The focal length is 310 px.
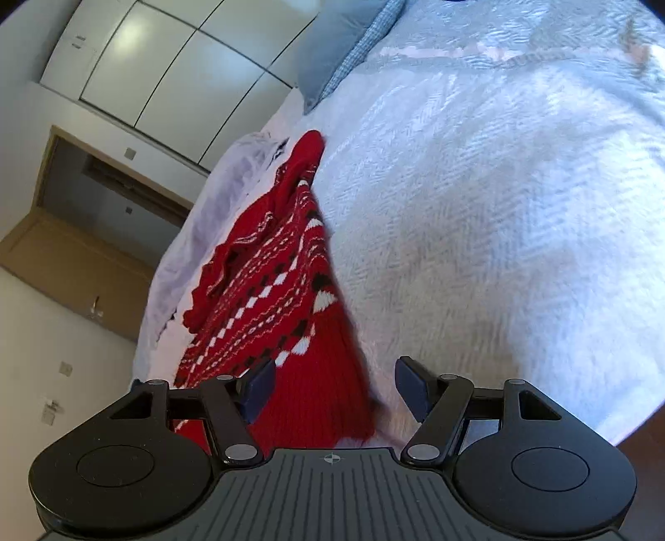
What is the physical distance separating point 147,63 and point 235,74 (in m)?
0.71

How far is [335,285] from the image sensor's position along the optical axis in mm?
255

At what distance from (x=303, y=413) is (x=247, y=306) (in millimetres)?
190

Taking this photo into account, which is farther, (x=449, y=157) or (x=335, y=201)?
(x=335, y=201)

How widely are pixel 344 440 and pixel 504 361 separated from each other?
0.10 meters

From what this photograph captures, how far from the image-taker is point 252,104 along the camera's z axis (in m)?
1.99

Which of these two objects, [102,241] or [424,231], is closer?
[424,231]

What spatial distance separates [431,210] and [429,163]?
50mm

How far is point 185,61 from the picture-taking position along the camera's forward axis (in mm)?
1644

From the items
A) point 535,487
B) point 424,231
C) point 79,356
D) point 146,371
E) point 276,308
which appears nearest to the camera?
point 535,487

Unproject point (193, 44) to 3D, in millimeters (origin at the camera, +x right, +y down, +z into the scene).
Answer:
(-953, -1727, 1569)

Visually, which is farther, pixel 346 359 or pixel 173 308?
pixel 173 308

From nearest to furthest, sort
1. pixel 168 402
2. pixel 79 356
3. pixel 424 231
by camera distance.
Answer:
pixel 168 402 < pixel 424 231 < pixel 79 356

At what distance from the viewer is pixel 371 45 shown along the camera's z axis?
1.803ft

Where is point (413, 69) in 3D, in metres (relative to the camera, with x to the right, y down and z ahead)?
(0.114, -0.287, 0.330)

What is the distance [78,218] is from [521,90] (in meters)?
3.86

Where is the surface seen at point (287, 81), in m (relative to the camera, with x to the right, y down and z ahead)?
(-0.291, -1.503, 1.921)

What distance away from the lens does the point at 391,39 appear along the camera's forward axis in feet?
1.53

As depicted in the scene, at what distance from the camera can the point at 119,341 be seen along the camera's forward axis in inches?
77.73

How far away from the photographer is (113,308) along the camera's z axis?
6.621 ft

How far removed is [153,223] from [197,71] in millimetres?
2127

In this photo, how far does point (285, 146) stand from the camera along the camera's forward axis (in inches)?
28.07

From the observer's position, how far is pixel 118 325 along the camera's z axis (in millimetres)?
2000
